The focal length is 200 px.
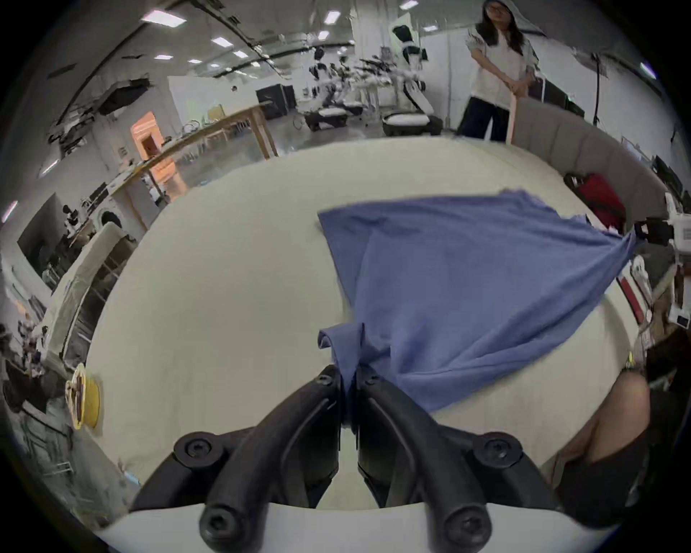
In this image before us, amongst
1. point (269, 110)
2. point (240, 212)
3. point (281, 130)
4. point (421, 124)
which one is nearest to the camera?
point (240, 212)

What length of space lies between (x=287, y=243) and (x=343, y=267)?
0.448 feet

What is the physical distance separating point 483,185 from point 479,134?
3.161 ft

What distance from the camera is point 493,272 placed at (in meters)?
0.26

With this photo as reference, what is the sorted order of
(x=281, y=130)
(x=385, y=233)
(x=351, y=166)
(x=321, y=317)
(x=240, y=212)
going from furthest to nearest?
(x=281, y=130)
(x=351, y=166)
(x=240, y=212)
(x=385, y=233)
(x=321, y=317)

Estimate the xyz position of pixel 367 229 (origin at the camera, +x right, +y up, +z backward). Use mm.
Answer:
(41, 87, -369)

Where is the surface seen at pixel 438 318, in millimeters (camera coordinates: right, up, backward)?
(112, -51, -228)

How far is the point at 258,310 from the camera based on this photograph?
0.972 feet

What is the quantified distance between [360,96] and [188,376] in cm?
518.6

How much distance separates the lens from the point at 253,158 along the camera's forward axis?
8.553 feet

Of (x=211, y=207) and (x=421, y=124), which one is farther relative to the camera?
(x=421, y=124)

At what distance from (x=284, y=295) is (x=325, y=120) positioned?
360.3cm

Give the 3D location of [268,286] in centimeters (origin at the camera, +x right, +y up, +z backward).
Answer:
(-12.8, -1.5, -32.5)

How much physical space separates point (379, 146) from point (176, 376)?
0.96 meters

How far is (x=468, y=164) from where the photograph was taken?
1.857 ft

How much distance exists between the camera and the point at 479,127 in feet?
2.95

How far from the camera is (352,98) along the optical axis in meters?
3.43

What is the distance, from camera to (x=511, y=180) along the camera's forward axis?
48.4cm

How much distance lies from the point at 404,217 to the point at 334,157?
0.49 m

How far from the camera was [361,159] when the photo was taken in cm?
64.3

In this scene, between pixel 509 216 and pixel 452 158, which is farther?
pixel 452 158

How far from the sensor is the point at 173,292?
35.4cm

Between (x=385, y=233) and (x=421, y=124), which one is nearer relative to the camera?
(x=385, y=233)
